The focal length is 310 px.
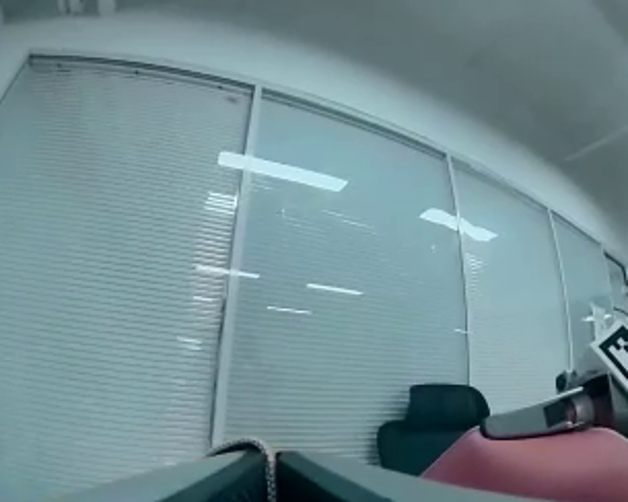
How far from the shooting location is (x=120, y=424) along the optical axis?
710mm

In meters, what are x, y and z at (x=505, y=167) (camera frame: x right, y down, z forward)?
(1.319, -0.599, 2.045)

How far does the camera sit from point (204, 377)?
34.18 inches

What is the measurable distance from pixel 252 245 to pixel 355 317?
467 millimetres

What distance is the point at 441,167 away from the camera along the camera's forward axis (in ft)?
5.587

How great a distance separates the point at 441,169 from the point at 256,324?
1328mm

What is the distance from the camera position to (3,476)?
485 mm

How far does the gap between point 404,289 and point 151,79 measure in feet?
4.616

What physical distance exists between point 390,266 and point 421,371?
0.453m

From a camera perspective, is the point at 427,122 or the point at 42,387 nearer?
the point at 42,387

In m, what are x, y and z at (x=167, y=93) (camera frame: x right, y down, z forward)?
(-0.589, -0.688, 1.184)

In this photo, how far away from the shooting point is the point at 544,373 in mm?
1585

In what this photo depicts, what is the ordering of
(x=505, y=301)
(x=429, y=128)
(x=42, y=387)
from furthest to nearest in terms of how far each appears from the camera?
(x=429, y=128), (x=505, y=301), (x=42, y=387)

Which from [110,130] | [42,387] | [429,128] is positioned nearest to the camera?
[42,387]

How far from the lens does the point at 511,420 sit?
0.238m

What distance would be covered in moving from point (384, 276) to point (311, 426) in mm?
655

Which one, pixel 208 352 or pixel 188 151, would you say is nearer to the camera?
pixel 208 352

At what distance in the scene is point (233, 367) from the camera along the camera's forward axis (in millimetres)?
914

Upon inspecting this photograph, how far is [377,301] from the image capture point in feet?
4.019

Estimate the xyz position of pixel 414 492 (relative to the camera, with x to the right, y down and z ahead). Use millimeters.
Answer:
(29, 61, 65)

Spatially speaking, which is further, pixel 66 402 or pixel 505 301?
pixel 505 301

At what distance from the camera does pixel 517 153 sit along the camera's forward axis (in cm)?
221.0

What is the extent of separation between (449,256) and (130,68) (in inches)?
66.34
